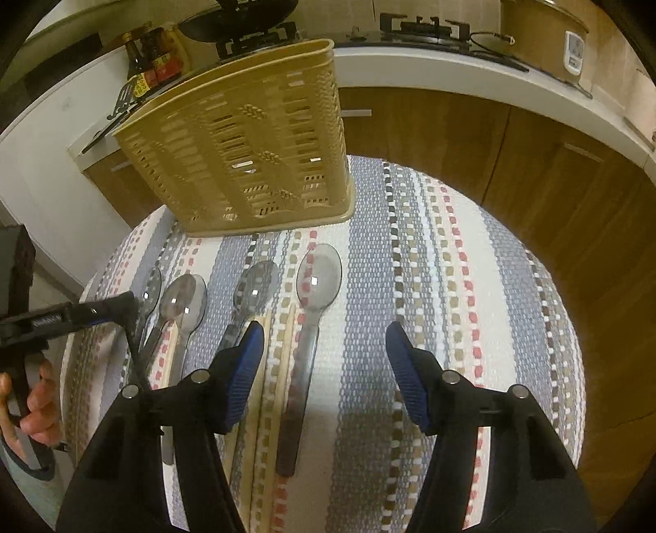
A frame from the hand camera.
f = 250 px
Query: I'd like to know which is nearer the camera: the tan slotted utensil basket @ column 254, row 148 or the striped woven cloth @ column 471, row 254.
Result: the tan slotted utensil basket
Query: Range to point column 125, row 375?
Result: roughly 0.175 m
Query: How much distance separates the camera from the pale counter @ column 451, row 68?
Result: roughly 0.225 m
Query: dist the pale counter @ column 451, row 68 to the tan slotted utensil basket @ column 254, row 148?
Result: roughly 0.289 m
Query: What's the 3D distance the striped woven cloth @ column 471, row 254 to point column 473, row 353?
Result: roughly 0.081 m
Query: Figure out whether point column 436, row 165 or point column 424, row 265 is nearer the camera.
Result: point column 424, row 265
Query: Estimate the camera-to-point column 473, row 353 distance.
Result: roughly 0.145 m
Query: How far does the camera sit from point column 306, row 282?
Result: roughly 0.196 m
